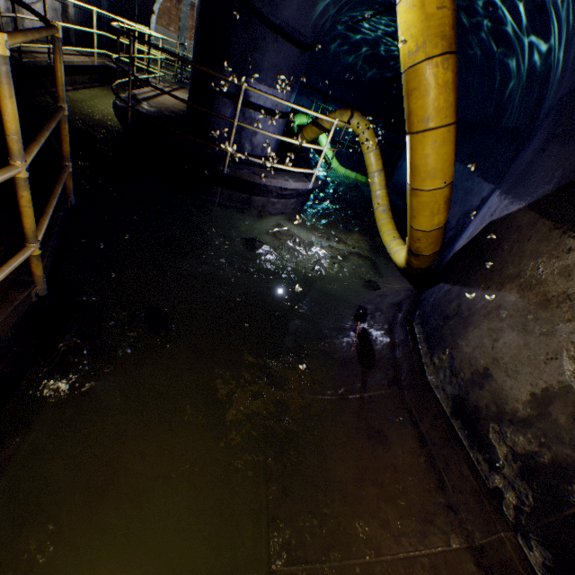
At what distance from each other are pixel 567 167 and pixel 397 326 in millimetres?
2177

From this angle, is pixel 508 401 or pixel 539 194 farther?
pixel 539 194

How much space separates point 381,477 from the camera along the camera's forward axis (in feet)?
7.59

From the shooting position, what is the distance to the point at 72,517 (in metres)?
1.75

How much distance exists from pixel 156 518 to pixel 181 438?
20.4 inches

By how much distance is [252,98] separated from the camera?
5.55m

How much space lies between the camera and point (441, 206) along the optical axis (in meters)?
2.91

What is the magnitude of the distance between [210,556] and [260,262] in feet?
11.2

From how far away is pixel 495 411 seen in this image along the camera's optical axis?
2133mm

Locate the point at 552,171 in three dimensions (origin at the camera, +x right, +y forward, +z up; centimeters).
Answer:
(209, 226, 92)

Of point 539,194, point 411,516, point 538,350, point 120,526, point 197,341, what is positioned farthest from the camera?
point 197,341

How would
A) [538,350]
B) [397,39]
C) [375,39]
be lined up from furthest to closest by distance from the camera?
[375,39] > [397,39] > [538,350]

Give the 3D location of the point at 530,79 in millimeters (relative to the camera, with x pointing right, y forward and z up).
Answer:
(4151, 4910, 3552)

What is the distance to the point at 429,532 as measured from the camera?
6.63 ft

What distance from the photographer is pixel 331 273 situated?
5.05 metres

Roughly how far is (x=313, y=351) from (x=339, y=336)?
485 millimetres

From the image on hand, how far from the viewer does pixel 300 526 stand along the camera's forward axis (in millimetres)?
1992

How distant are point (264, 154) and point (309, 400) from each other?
18.3 ft

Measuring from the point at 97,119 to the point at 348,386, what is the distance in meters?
9.17

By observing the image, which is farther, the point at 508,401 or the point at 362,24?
the point at 362,24

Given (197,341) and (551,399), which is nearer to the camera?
(551,399)

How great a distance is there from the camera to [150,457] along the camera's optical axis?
2.13 metres

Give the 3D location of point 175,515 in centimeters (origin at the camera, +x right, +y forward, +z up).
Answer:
(-75, 192, -152)
